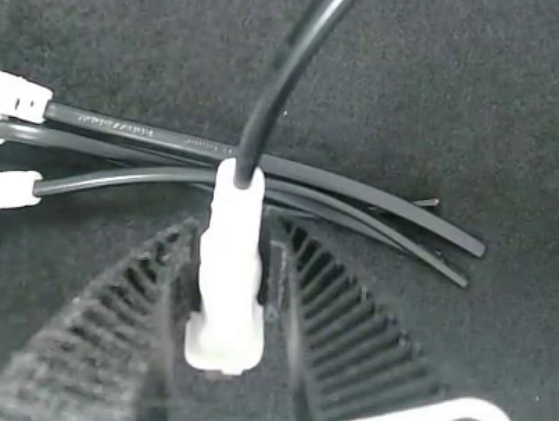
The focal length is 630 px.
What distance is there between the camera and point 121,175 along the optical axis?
0.548 feet

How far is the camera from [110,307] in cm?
10.3

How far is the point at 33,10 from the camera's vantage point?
187 millimetres

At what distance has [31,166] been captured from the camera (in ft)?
0.61

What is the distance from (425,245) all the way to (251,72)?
0.235ft

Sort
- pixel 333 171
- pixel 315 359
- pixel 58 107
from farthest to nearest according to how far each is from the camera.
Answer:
pixel 333 171 > pixel 58 107 > pixel 315 359

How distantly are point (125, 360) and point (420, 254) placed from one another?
0.356 ft

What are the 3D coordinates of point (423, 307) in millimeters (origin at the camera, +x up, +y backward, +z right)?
(-28, -186, 42)

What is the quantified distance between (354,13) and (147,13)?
62 mm

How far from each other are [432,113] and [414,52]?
19 mm

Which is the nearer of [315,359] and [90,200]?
[315,359]

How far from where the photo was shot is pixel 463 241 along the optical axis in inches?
7.21

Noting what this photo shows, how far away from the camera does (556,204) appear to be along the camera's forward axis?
18.5 cm

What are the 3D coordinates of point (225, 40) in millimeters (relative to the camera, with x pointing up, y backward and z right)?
(51, -185, -16)

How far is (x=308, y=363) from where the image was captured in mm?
96

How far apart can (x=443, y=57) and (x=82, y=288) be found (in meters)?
0.13

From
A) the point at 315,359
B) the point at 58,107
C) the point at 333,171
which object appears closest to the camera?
the point at 315,359

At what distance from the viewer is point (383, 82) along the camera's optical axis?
18.5 cm

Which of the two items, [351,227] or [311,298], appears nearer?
[311,298]

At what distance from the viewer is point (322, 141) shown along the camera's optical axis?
0.18 meters

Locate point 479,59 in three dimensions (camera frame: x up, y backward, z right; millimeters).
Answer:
(45, -184, 59)

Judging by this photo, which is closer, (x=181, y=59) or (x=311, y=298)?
(x=311, y=298)

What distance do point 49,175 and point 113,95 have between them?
3.0cm
